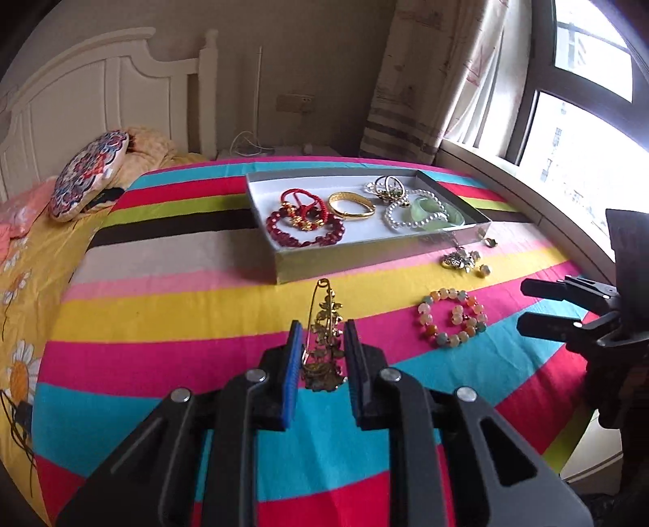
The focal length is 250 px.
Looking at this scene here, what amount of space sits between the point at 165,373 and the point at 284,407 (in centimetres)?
11.3

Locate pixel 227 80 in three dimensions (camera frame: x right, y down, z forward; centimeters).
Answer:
(-39.4, -76.3, 75.7)

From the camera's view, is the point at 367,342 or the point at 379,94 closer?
the point at 367,342

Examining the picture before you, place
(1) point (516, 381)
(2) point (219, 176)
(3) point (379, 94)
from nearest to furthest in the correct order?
(1) point (516, 381), (2) point (219, 176), (3) point (379, 94)

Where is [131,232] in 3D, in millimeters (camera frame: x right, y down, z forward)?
(-227, -40, 229)

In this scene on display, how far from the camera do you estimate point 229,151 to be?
35.50 inches

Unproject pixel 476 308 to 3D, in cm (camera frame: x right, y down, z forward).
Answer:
(14.1, 3.8, 19.7)

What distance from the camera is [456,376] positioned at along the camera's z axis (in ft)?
0.495

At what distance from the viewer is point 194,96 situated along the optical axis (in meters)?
0.729

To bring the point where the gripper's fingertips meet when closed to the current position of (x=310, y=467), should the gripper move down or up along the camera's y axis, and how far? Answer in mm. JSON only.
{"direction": "down", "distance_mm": 72}

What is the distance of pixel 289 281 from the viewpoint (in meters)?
0.203

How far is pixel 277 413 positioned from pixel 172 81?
3.702 ft

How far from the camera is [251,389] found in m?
0.068

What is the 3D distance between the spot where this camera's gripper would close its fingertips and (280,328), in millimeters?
50

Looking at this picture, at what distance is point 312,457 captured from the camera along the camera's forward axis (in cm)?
10.7

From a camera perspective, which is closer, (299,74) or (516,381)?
(516,381)

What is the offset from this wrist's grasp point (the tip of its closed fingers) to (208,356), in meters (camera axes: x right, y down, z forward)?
(-0.075, 0.024, 0.014)

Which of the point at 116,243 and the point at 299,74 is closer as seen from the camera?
the point at 116,243

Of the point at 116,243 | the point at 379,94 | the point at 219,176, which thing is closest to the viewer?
the point at 116,243

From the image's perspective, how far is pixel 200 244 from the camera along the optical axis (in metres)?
0.226

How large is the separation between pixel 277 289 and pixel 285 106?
102.0 centimetres

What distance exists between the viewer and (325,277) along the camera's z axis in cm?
21.2

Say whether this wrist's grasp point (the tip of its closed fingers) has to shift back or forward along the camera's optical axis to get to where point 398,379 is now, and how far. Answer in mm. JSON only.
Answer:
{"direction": "back", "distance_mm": 58}

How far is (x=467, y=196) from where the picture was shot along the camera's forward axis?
43.8 centimetres

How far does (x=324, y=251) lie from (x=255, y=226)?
0.102 metres

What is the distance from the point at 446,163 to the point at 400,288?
671 millimetres

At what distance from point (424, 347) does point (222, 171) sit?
386 mm
